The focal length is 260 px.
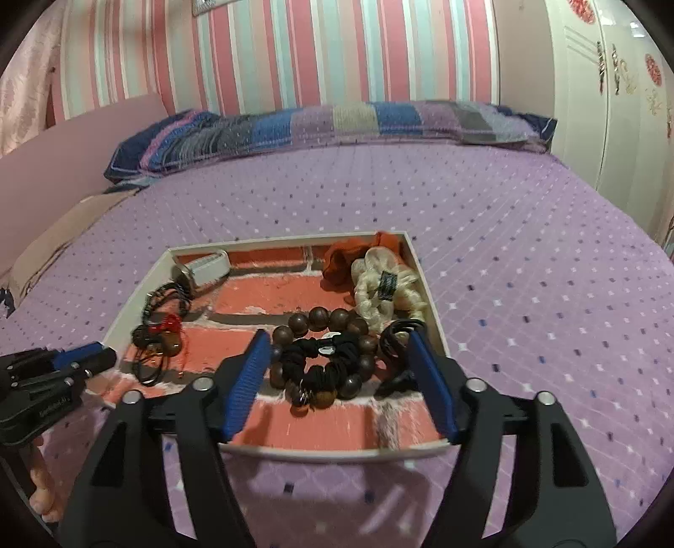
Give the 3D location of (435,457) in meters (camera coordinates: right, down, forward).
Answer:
(0.069, 0.131, 0.136)

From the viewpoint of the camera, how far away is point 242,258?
32.9cm

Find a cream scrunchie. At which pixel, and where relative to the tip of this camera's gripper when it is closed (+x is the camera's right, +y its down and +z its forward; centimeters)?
(383, 287), offset (4.2, -1.9, 10.5)

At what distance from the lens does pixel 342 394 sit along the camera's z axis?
0.577ft

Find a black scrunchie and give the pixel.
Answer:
[324, 358]

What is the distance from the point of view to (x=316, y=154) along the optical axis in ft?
2.585

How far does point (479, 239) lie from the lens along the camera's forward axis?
335 mm

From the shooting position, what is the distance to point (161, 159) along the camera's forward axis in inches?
38.21

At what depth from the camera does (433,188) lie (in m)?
0.488

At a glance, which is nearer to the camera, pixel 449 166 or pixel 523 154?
pixel 449 166

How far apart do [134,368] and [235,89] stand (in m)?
1.731

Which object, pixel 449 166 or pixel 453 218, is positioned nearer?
pixel 453 218

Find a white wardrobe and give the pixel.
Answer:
(611,106)

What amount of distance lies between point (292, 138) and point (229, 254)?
73.0 cm

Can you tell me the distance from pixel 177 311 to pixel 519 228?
0.514 meters

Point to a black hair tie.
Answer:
(398, 333)

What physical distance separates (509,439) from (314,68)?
171.4 centimetres

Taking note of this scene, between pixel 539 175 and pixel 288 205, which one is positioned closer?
pixel 288 205

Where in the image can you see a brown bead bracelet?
(324, 318)

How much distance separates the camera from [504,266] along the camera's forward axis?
0.925 ft

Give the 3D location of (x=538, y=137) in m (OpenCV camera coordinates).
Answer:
(0.878, -0.567, 0.762)

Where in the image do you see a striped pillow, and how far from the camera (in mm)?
(337, 122), 864 mm

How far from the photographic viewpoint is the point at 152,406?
0.062 meters
